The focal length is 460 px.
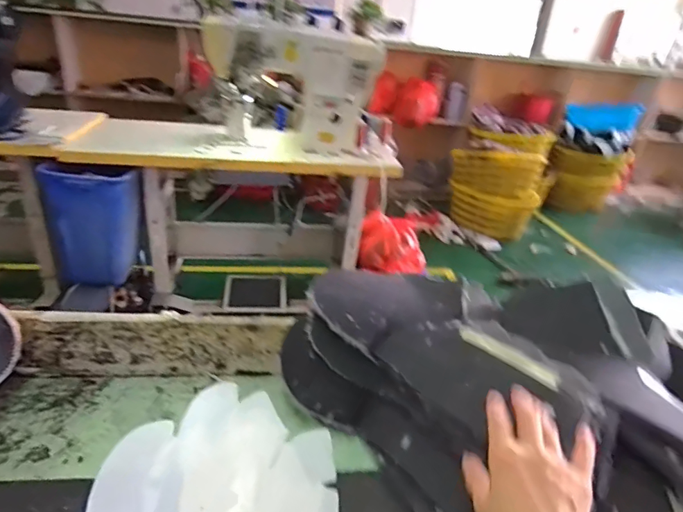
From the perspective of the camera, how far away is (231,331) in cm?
63.8

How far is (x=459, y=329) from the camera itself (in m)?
0.568

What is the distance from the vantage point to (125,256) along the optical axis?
1.627m

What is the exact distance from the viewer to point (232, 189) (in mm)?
2019

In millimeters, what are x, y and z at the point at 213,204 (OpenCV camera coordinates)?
(-554, -225, 2014)

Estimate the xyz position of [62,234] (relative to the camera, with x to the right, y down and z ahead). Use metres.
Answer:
(-0.916, -0.072, 1.529)

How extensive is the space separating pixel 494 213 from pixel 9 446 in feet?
8.672

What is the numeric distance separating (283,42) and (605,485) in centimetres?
142.3

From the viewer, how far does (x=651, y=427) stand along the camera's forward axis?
17.05 inches

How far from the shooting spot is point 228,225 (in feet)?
6.674

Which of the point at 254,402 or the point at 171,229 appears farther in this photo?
the point at 171,229

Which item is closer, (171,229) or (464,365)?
(464,365)

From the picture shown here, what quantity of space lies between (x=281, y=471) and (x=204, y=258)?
164.7 centimetres

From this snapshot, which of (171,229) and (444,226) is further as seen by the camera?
(444,226)

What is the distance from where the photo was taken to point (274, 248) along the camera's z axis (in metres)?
2.044

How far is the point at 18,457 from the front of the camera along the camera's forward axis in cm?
51.7

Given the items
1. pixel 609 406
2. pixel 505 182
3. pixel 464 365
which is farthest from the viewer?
pixel 505 182

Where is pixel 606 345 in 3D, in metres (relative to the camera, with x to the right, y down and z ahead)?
(0.319, 0.108, 0.555)

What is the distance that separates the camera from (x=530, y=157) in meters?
2.641

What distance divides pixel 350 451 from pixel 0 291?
76.31 inches

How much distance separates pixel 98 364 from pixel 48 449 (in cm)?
12.5

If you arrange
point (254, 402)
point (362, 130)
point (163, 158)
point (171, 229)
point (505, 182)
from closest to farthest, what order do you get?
point (254, 402) < point (163, 158) < point (362, 130) < point (171, 229) < point (505, 182)

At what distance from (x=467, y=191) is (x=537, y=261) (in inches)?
23.28
